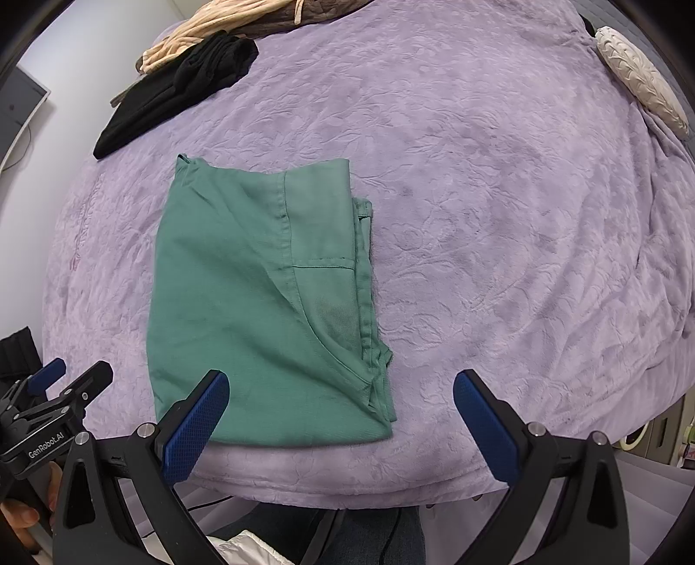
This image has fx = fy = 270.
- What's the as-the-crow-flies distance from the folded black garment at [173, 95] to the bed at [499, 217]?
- 0.641 meters.
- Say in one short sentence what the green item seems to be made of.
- It seems to be made of woven fabric.
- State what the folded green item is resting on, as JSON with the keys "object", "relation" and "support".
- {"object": "folded green item", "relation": "on", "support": "light purple bedspread"}
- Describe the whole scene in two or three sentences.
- A folded green garment lies on a bed with a textured lilac cover, seen from above. Black and tan cloth items sit near the top left, and a cream-coloured textured object is at the top right. Dark gripper jaws with blue pads reach in from the bottom edge, with another partly visible at the left.
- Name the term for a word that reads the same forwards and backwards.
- A palindrome
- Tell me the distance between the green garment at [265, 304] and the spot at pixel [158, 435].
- 0.178 meters.
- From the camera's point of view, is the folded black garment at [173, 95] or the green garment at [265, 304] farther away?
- The folded black garment.
